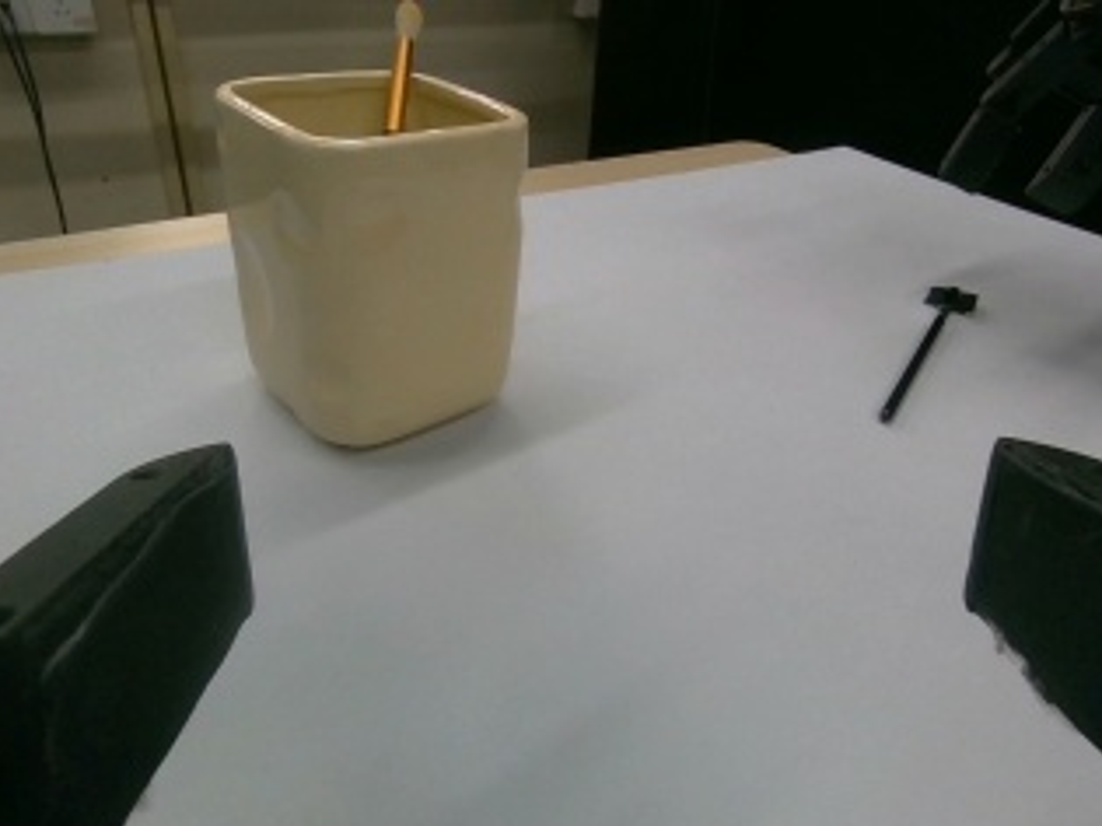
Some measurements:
how big is the cup lengthwise 14 centimeters
For my lab report, what is the width of the cup? 10 centimeters
How far would I have to move to get from the cup @ (376, 218) to the makeup brush @ (411, 36) in a straight line? 10 centimeters
